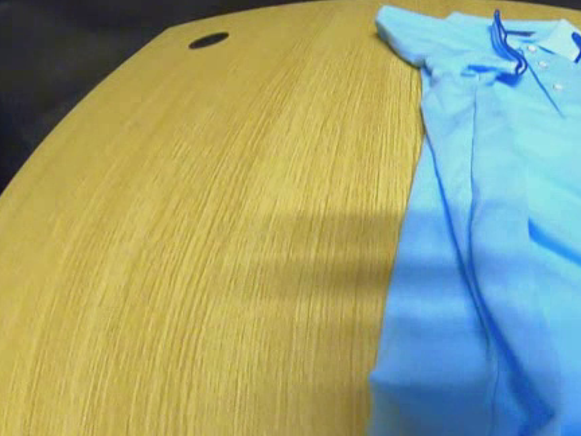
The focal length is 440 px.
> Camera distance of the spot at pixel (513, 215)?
About 0.214 metres from the camera.
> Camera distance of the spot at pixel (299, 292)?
About 0.227 metres from the camera.
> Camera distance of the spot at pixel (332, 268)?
About 0.233 metres from the camera.
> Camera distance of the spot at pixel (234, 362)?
About 0.206 metres from the camera.
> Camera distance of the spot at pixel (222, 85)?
About 0.444 metres from the camera.
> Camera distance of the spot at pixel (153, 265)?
About 0.272 metres from the camera.
